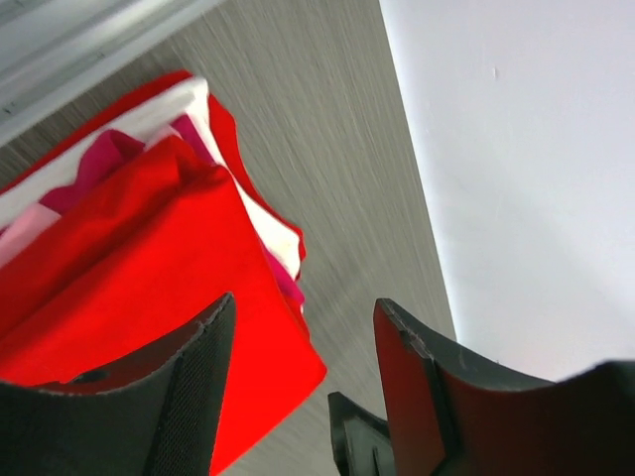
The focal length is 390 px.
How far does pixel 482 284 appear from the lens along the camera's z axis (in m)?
0.663

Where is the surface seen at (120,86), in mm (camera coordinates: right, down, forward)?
(-129, -100, 252)

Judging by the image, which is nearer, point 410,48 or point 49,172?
point 49,172

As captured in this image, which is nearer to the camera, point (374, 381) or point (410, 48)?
point (410, 48)

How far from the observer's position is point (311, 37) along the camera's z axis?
13.69 inches

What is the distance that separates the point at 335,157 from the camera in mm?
424

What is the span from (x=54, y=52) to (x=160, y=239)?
4.96 inches

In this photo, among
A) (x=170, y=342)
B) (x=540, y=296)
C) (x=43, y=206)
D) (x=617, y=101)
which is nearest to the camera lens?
(x=170, y=342)

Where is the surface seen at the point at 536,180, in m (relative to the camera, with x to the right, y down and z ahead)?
(0.241, -0.066, 0.428)

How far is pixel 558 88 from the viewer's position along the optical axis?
13.30 inches

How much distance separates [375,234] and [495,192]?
0.522 ft

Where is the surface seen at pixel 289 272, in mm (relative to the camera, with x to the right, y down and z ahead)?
(-28, 31, 381)

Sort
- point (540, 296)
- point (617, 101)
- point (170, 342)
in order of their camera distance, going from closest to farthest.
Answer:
1. point (170, 342)
2. point (617, 101)
3. point (540, 296)

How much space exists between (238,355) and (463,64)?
1.127ft

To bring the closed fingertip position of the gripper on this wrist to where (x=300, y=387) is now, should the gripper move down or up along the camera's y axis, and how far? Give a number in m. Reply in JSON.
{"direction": "down", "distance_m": 0.116}

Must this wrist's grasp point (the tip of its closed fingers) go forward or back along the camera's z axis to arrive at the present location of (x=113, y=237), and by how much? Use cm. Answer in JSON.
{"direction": "forward", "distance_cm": 4.6}

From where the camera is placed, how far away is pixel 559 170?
1.305 ft

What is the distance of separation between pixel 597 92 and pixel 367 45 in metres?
0.212

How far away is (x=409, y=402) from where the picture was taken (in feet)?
0.323

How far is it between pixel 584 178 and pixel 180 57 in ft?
1.266

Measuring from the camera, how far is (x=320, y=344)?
53.3 cm

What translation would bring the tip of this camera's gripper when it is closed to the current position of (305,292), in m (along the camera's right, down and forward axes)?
(-0.013, 0.044, 0.321)

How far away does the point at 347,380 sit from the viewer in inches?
24.27

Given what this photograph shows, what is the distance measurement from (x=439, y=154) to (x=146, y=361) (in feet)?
1.597

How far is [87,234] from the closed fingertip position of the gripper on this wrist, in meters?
0.117

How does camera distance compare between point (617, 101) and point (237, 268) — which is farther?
point (617, 101)

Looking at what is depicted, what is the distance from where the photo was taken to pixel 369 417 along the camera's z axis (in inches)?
13.46
